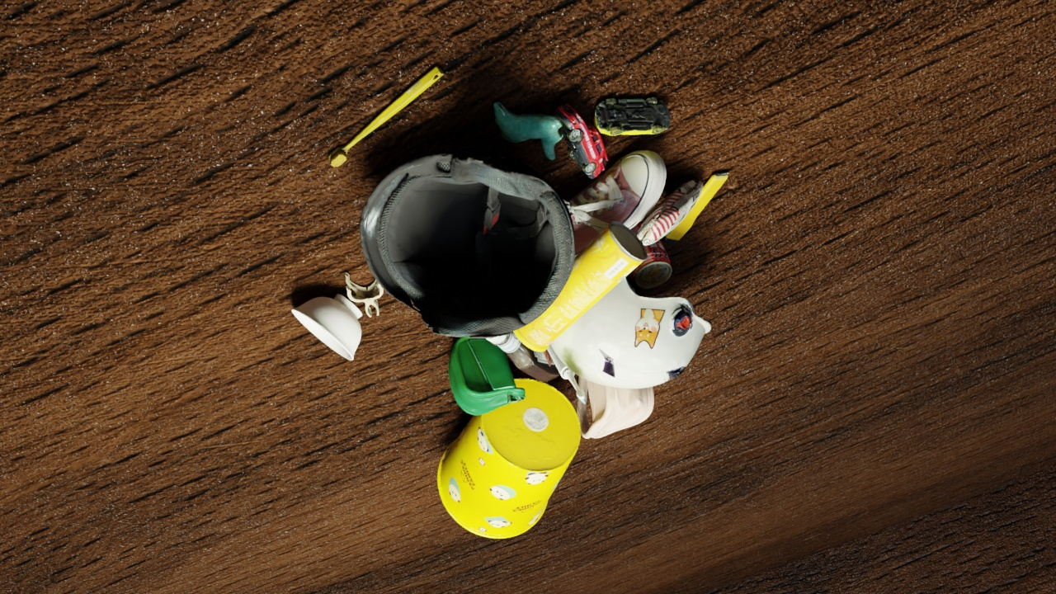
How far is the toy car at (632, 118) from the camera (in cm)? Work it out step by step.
Edge pixels: (594, 118), (669, 115)
Physical size across the line of sight ≈ 10.1 cm
Size in pixels = √((669 - 594)² + (118 - 115)²) = 75 px
Focal length ≈ 760 px
Depth = focal length × physical size / size in pixels = 760 × 10.1 / 75 = 102.3 cm
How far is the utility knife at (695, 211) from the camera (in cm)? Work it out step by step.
Edge pixels: (723, 171), (671, 240)
Physical size across the line of sight ≈ 13.6 cm
Size in pixels = √((723 - 671)² + (240 - 171)²) = 86 px
Depth = focal length × physical size / size in pixels = 760 × 13.6 / 86 = 120.2 cm
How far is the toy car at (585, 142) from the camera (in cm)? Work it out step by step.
Edge pixels: (568, 104), (593, 179)
Physical size across the line of sight ≈ 10.5 cm
Size in pixels = √((593 - 568)² + (179 - 104)²) = 79 px
Depth = focal length × physical size / size in pixels = 760 × 10.5 / 79 = 101.0 cm
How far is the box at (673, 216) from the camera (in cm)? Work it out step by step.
Edge pixels: (699, 181), (642, 243)
Physical size across the line of sight ≈ 12.4 cm
Size in pixels = √((699 - 642)² + (243 - 181)²) = 84 px
Depth = focal length × physical size / size in pixels = 760 × 12.4 / 84 = 112.2 cm
